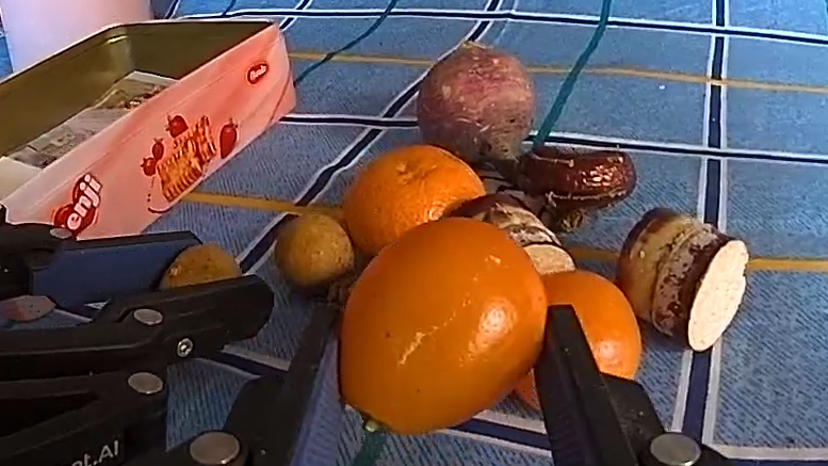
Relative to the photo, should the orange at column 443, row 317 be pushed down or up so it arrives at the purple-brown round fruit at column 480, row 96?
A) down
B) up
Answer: B
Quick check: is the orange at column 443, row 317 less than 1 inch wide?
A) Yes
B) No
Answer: B
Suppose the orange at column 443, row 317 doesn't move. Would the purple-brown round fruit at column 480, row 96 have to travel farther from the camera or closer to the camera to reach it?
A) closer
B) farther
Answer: A
